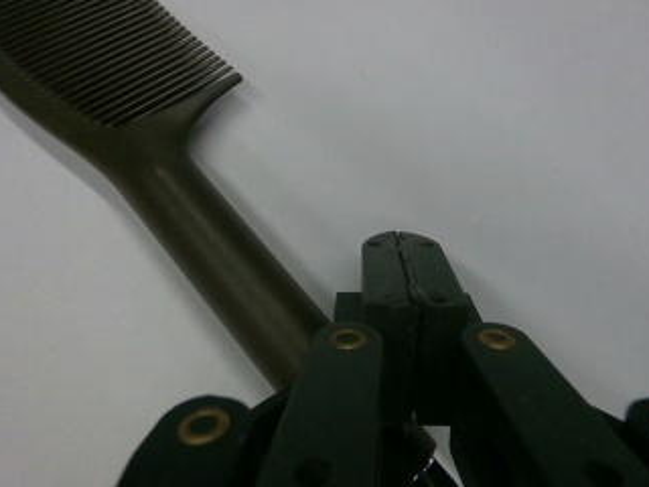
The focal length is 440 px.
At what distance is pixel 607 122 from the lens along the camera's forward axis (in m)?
0.129

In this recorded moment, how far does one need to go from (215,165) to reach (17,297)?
0.058 metres

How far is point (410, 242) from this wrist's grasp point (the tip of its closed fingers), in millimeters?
14

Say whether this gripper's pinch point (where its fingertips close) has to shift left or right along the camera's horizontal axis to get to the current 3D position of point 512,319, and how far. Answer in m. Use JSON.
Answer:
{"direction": "right", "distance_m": 0.031}

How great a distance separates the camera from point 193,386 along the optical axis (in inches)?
4.19

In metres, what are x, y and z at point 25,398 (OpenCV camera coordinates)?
(-0.068, 0.036, 0.106)

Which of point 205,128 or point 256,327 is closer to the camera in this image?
point 256,327

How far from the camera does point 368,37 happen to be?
0.453 feet

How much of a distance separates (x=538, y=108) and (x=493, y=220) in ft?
0.135

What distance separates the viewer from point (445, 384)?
0.075 m

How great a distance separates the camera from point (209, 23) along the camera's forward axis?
14.0 centimetres

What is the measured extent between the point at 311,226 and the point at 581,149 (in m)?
0.084

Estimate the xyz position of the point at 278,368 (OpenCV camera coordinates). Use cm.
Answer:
(-0.8, 2.3, 8.1)

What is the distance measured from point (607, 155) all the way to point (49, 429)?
16.3 centimetres

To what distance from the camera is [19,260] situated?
4.59 inches

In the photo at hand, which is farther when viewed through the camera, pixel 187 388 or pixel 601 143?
pixel 601 143

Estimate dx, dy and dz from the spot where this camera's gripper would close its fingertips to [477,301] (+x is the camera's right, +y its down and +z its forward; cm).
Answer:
(2.2, 0.9, 0.1)

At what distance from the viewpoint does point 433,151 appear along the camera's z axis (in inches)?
4.97

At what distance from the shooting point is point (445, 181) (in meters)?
0.123

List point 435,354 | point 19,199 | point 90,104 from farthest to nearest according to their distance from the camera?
1. point 19,199
2. point 90,104
3. point 435,354

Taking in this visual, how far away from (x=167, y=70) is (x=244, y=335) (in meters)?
0.066

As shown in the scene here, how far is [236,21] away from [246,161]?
49mm

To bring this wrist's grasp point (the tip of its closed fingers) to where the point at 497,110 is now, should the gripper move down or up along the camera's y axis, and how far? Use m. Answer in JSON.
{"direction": "up", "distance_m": 0.047}

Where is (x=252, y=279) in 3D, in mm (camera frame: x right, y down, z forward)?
(-13, 7, 84)

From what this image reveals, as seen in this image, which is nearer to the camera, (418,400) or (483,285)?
(418,400)

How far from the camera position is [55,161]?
125 millimetres

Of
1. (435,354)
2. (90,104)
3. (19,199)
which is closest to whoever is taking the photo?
(435,354)
